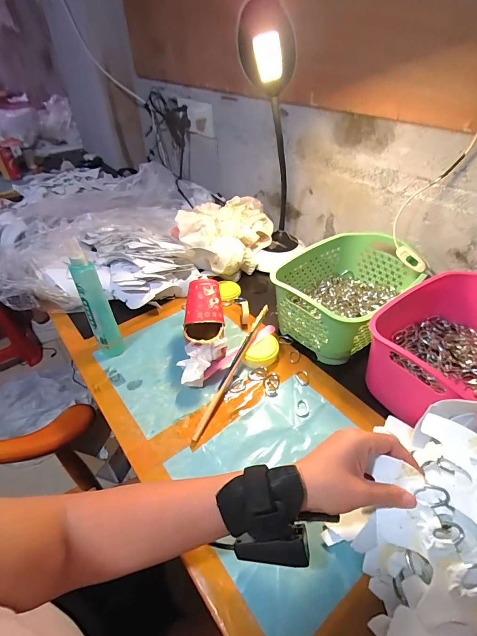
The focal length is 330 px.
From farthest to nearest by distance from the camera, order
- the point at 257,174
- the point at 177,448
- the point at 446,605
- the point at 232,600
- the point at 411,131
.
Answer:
the point at 257,174 > the point at 411,131 > the point at 177,448 > the point at 232,600 > the point at 446,605

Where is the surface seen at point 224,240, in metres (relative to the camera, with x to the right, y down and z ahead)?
(-0.031, -0.173, 0.736)

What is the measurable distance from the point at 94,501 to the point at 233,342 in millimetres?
372

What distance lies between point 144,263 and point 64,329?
0.201 m

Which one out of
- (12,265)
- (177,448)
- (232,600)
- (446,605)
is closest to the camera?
(446,605)

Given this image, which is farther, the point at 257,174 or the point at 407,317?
the point at 257,174

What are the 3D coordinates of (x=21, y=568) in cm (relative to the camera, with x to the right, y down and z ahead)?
(-16.3, 18.8, 24.9)

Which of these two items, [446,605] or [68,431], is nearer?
[446,605]

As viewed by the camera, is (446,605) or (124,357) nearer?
(446,605)

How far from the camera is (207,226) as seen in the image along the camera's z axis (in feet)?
2.423

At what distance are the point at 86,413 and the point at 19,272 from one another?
0.290m

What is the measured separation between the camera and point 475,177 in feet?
1.629

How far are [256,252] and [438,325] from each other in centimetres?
41.5

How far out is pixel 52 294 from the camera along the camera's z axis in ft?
2.036

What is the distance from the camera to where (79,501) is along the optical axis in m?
0.305

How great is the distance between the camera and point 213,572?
354mm

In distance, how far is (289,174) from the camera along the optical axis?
79.0 centimetres

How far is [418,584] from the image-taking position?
293 mm

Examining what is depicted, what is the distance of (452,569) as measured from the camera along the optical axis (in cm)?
28.5

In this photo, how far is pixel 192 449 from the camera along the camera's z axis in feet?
1.518

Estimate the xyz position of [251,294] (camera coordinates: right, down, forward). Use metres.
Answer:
(0.031, -0.057, 0.793)

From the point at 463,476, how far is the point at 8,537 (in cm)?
38.9

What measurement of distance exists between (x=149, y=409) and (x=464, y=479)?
404 millimetres
